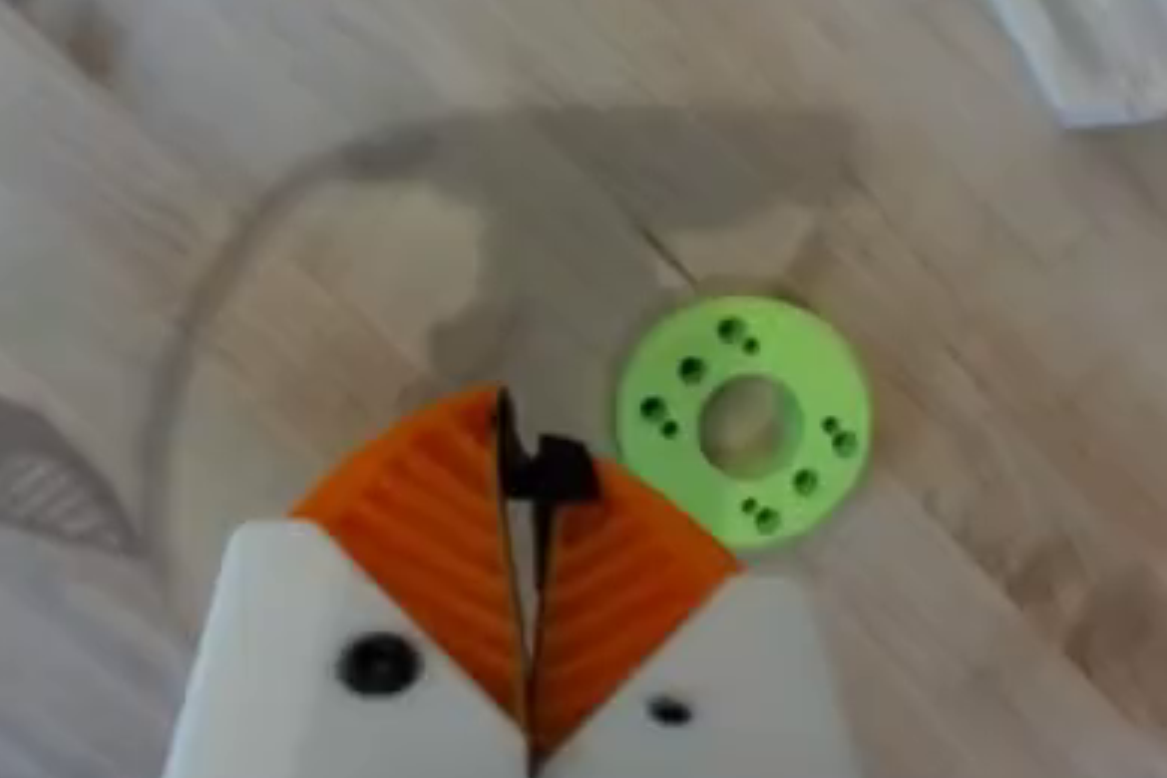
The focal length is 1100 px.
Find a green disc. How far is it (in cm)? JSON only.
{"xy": [740, 339], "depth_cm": 37.2}
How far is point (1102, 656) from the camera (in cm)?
42.5
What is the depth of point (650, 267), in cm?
38.4
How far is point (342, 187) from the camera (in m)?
0.370
